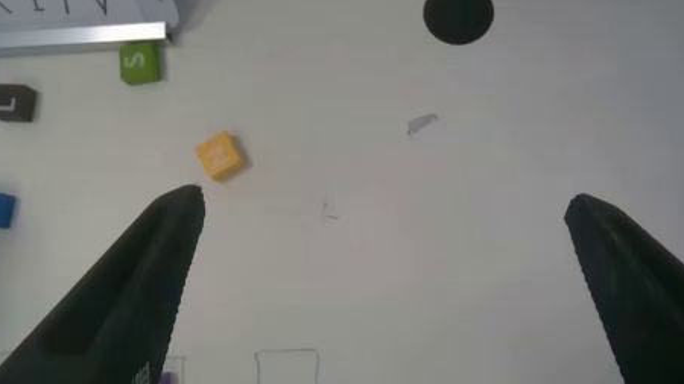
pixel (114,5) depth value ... 42.5 cm.
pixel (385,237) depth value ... 39.7 cm.
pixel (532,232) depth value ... 38.7 cm.
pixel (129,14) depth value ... 43.1 cm.
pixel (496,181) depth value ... 39.8 cm.
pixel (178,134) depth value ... 43.0 cm.
